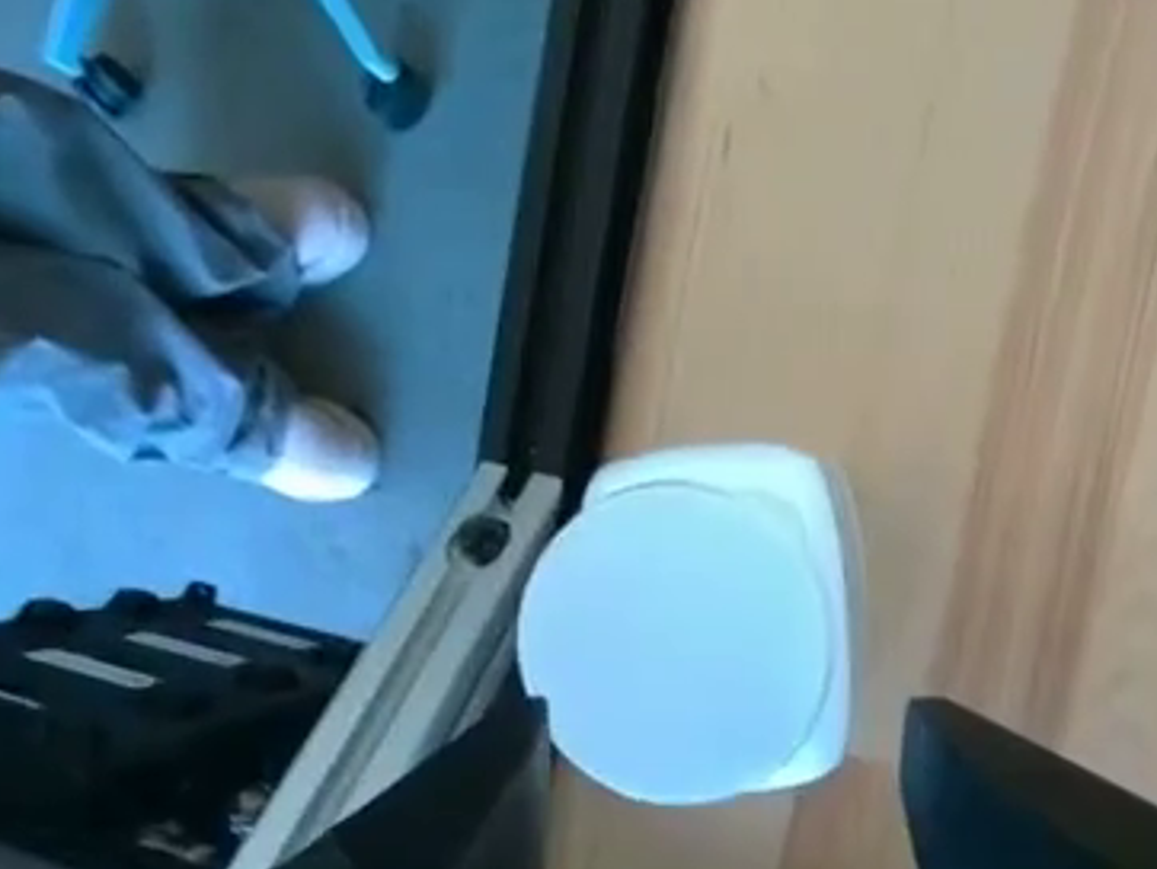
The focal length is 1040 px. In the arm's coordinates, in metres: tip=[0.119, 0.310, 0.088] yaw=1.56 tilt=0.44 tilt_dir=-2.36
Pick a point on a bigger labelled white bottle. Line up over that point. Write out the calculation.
Bigger labelled white bottle: at (691, 589)
Going straight down, the gripper lands at: (738, 741)
Gap right in the image ~ -0.006 m
Gap up in the image ~ 0.016 m
Image right, in the arm's axes = (cos(yaw), sin(yaw)) = (cos(1.56), sin(1.56)) = (0.011, 1.000)
Image up, in the arm's axes = (-sin(yaw), cos(yaw)) = (-1.000, 0.011)
Move = gap right * image right + gap up * image up = -0.006 * (0.011, 1.000) + 0.016 * (-1.000, 0.011) = (-0.016, -0.006) m
Goal = tip + move = (0.119, 0.310) + (-0.016, -0.006) = (0.103, 0.304) m
Length of the move = sqrt((-0.016)**2 + (-0.006)**2) = 0.017 m
Already lined up (within 0.02 m)? 0.017 < 0.02, so yes
